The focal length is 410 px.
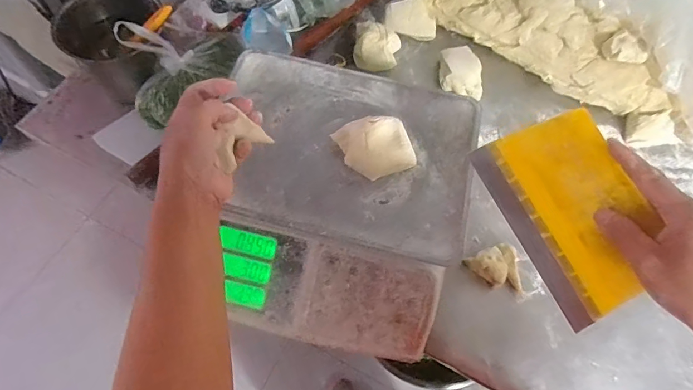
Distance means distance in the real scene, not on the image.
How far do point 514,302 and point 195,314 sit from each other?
423 mm

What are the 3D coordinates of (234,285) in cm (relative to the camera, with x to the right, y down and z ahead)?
(-13.9, 11.2, 51.0)

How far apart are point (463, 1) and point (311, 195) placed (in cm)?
46.8

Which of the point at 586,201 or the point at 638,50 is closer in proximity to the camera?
the point at 586,201

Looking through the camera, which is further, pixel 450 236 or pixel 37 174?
pixel 37 174

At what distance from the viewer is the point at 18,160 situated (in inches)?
54.70

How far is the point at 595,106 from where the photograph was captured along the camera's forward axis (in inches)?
27.15

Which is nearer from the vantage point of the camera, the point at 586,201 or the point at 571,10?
the point at 586,201

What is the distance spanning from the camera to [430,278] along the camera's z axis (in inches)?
19.10

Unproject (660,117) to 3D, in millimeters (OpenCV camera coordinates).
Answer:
(497, -122, 652)

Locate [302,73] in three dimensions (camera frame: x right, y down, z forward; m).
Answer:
(-0.060, -0.167, 0.566)

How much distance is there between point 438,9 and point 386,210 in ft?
1.447

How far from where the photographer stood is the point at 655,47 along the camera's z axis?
2.088 feet

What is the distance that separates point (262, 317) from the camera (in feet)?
1.675

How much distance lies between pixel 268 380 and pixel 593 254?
0.977m

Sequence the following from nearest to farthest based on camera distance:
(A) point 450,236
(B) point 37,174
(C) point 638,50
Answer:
(A) point 450,236 → (C) point 638,50 → (B) point 37,174

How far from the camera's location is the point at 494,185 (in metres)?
0.432

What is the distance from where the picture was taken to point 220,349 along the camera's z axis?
325 mm

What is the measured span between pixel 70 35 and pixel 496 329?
2.354 ft

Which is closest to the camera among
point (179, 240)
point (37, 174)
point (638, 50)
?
point (179, 240)

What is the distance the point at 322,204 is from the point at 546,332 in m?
0.340

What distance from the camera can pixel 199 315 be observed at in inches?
12.59

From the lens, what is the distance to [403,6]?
0.708 metres
